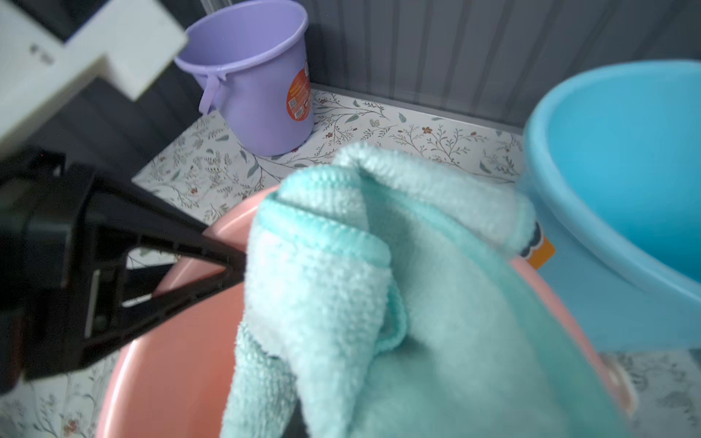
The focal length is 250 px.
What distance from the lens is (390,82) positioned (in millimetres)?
552

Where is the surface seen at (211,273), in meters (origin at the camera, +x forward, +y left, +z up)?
(0.137, 0.072, -0.030)

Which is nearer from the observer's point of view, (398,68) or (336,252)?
(336,252)

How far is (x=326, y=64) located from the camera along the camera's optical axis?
0.611m

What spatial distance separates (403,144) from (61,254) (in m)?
0.467

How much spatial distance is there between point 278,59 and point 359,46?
0.264m

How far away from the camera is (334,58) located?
0.587 metres

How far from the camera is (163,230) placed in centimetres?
10.4

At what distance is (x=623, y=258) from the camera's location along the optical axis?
5.64 inches

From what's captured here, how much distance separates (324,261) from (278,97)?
0.383 metres

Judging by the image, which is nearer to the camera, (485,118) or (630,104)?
(630,104)

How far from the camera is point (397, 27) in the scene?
462mm

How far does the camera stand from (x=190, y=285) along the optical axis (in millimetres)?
126

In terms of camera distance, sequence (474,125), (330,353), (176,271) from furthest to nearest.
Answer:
(474,125) > (176,271) > (330,353)

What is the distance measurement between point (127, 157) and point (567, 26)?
0.813 m

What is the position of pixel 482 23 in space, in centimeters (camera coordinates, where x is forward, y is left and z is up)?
(39.0, -22.6, 28.4)

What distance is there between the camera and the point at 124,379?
0.124 meters
